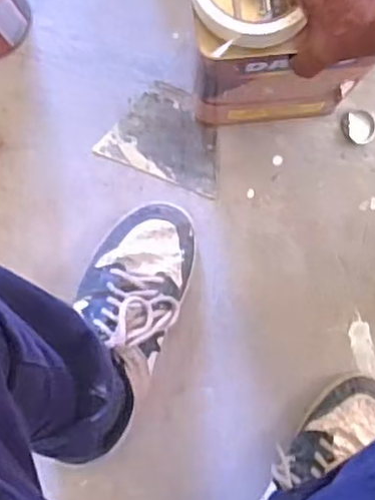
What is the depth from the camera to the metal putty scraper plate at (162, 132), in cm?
73.9
